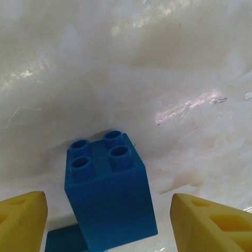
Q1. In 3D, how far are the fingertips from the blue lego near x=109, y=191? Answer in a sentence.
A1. The blue lego near x=109, y=191 is 0.7 in away.

